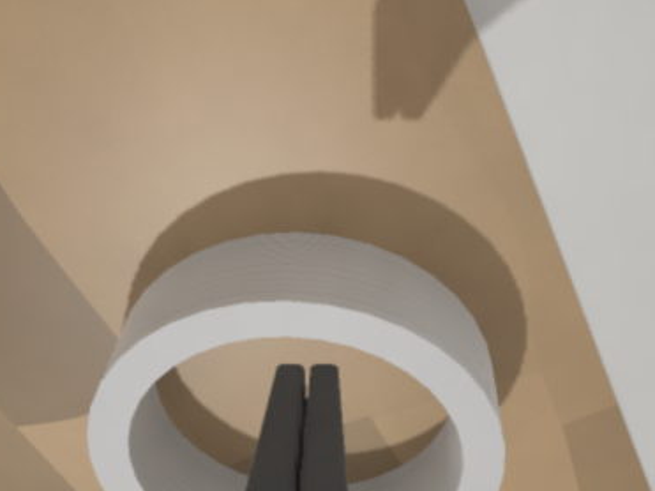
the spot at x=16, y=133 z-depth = 170 millimeters.
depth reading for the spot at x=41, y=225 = 183 millimeters.
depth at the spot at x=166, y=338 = 168 millimeters.
